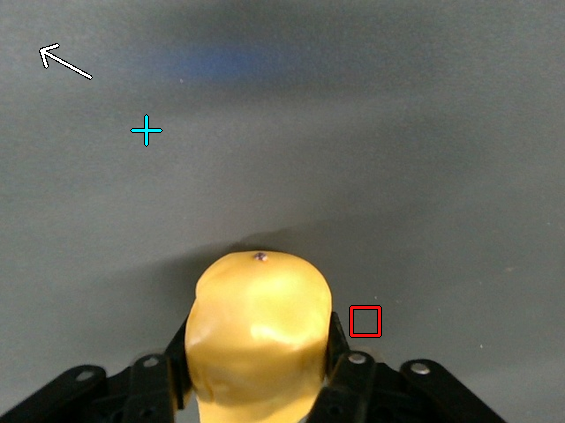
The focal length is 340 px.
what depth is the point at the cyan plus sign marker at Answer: 4.5 inches.
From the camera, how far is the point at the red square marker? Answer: 7.1 inches.
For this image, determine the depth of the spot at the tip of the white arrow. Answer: 3.9 inches.
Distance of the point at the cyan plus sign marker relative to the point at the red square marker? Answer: 5.5 inches.
